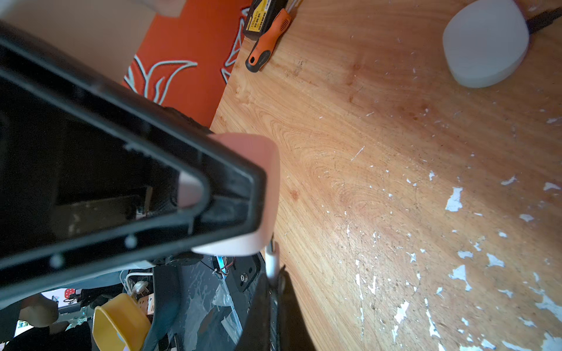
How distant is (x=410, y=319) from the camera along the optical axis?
0.175m

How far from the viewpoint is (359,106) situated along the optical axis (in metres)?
0.235

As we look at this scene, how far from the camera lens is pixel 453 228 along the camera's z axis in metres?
0.162

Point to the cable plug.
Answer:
(271, 258)

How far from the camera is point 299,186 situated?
0.941 feet

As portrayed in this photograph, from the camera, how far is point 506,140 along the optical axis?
0.481 ft

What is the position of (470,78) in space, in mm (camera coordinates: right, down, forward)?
(149, -66, 150)

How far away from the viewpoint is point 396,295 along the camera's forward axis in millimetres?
185

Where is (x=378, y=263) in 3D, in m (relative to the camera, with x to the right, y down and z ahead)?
(0.105, 0.088, 0.200)

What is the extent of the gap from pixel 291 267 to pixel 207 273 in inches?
10.71

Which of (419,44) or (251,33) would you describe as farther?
(251,33)

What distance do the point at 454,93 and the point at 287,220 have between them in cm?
22.9

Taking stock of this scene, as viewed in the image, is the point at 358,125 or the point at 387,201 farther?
the point at 358,125

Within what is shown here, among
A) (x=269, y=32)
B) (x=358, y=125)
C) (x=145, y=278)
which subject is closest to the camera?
(x=358, y=125)

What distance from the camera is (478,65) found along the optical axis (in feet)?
0.476

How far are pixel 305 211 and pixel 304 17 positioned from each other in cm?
29.1

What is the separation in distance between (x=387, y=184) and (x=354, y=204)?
0.134 feet

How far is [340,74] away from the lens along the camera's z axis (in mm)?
258
